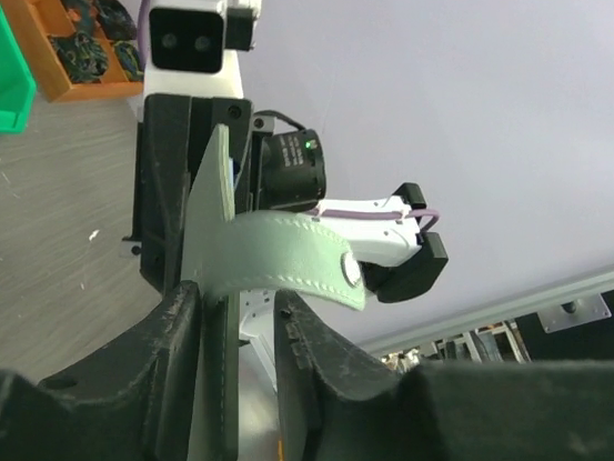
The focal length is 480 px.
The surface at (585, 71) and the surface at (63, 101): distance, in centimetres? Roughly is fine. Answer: That's roughly 82 cm.
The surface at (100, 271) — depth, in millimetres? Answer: Depth: 652 mm.
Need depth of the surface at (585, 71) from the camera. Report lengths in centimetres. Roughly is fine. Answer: Close to 80 cm.
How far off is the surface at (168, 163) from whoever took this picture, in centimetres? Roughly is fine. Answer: Looks like 23 cm.
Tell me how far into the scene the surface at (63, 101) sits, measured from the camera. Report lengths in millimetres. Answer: The depth is 714 mm.
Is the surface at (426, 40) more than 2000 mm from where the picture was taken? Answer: No
